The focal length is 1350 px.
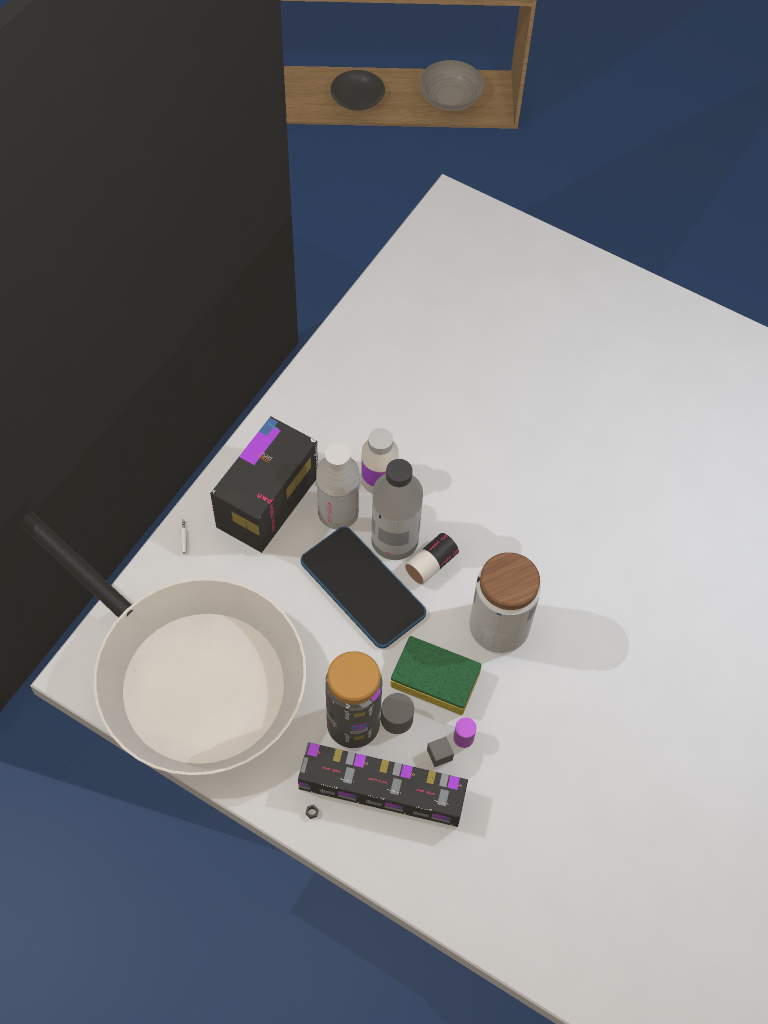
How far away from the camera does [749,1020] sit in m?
1.400

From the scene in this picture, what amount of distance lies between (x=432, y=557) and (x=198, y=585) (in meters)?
0.281

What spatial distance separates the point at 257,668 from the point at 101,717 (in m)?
0.189

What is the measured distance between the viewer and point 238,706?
1552 mm

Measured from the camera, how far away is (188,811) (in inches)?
84.09

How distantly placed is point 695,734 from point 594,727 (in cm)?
11.6

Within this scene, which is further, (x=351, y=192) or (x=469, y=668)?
(x=351, y=192)

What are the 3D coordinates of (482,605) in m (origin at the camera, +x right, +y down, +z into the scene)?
(0.111, 0.105, 1.513)

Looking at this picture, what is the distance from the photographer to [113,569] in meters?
2.336

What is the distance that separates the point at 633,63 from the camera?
2.986 m

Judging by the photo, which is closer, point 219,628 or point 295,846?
point 295,846

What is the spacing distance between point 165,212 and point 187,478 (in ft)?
2.120

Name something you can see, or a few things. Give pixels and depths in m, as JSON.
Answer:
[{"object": "cylinder", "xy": [397, 713], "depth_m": 1.521}, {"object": "sponge", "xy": [435, 675], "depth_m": 1.551}]

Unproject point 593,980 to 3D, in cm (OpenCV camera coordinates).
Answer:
(22.0, 49.2, 141.6)

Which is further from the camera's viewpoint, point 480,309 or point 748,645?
point 480,309

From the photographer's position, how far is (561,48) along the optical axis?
3.004 m

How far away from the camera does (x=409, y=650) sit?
1.566 metres

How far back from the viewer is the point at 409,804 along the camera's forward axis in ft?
4.811
